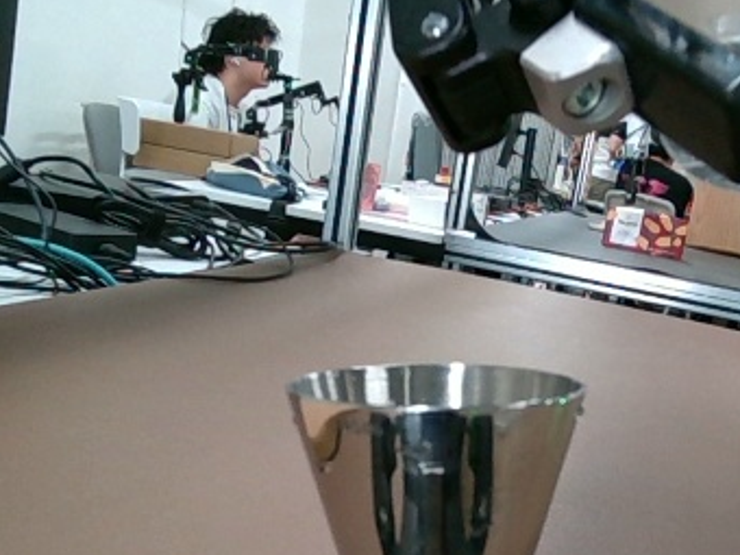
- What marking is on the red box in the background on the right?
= Tan oval shapes and a white label
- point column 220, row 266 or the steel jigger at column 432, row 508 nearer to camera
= steel jigger at column 432, row 508
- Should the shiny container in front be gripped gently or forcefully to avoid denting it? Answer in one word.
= Gently
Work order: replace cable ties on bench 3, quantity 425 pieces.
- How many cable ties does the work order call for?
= The work order calls for 425 pieces.
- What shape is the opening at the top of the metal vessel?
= Round
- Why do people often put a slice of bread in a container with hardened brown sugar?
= The sugar takes up moisture from the bread and softens again.
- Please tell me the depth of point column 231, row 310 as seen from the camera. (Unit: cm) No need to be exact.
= 80
